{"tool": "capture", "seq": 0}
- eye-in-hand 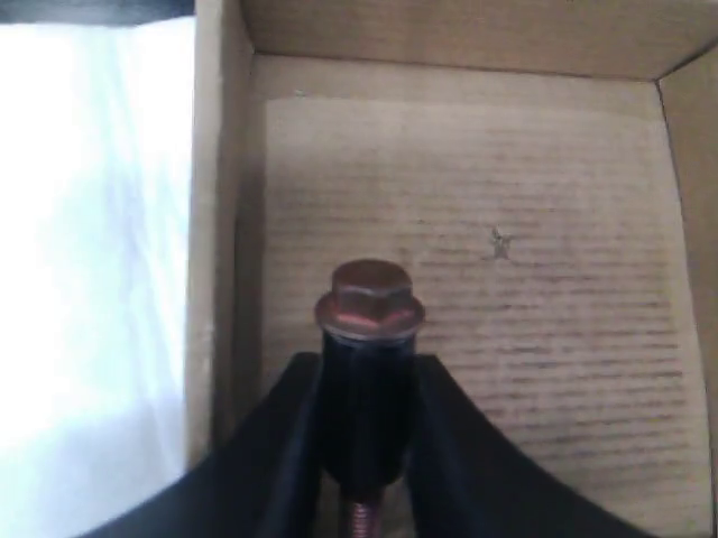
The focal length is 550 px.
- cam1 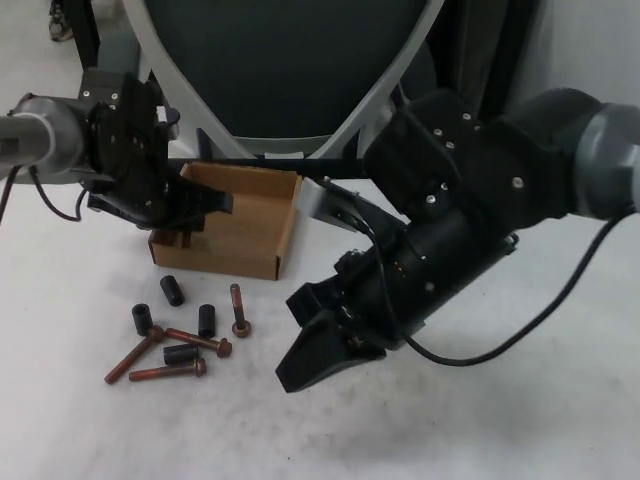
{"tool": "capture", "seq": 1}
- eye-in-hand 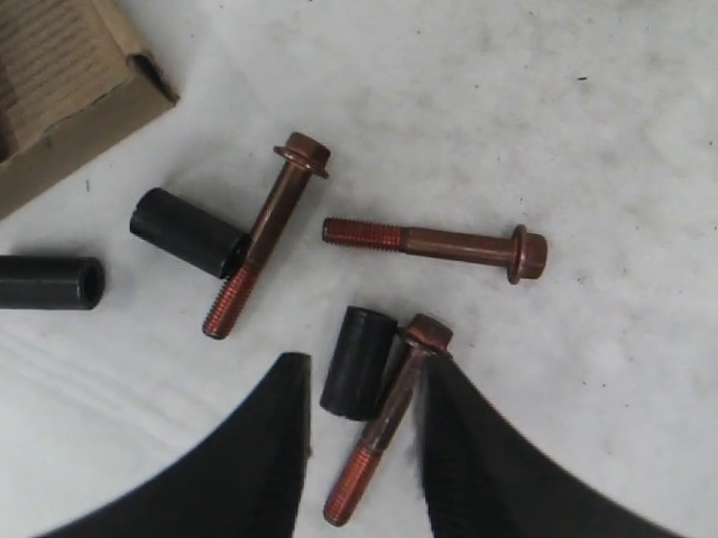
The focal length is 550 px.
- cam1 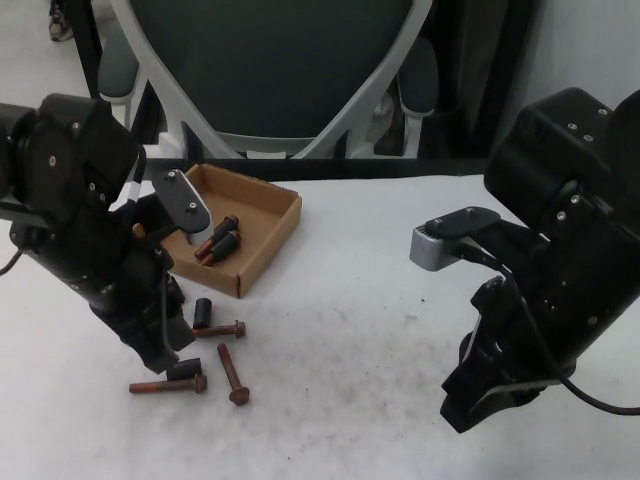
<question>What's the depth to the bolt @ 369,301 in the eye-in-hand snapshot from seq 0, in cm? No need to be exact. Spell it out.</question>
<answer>ten centimetres</answer>
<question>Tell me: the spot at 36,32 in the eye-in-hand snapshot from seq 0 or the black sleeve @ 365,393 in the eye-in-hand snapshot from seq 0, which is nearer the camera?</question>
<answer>the black sleeve @ 365,393 in the eye-in-hand snapshot from seq 0</answer>
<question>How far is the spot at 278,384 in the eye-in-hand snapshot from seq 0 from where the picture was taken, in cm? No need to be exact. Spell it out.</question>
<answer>ten centimetres</answer>
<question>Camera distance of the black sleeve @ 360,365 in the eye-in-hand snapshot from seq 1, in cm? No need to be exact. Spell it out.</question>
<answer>eighteen centimetres</answer>
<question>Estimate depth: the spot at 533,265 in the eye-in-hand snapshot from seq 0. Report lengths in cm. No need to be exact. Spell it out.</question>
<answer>seventeen centimetres</answer>
